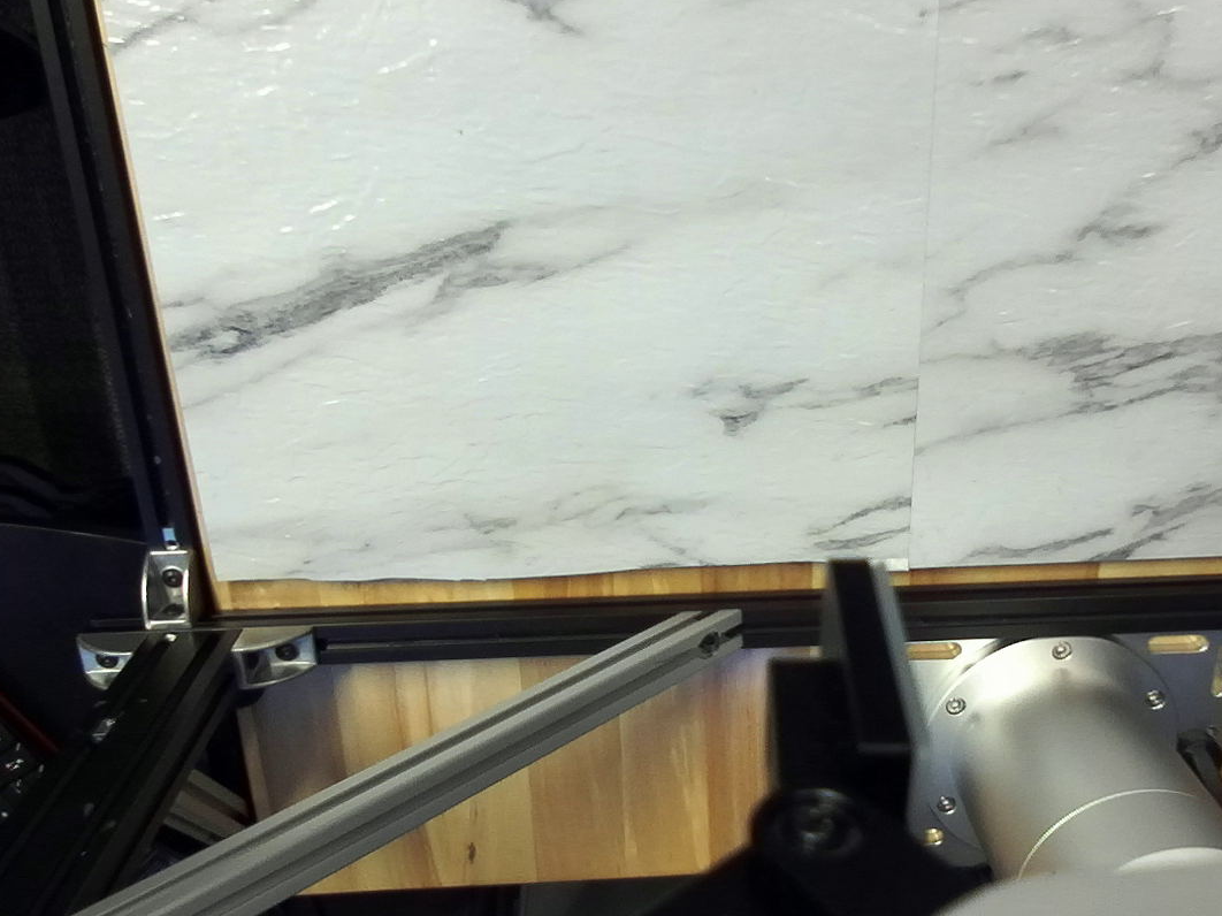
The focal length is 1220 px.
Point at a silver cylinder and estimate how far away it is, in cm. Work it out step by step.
Location: (1079, 788)
Opposite edges: (976, 829), (1163, 731)
Size in the image = √((1163 - 976)² + (829 - 731)²) = 211 px
Real size ≈ 8.9 cm
Depth = focal length · real size / size in the image = 1220 · 8.9 / 211 = 51.5 cm
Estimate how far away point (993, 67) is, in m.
0.466
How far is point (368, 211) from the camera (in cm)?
47.1
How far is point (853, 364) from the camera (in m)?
0.511
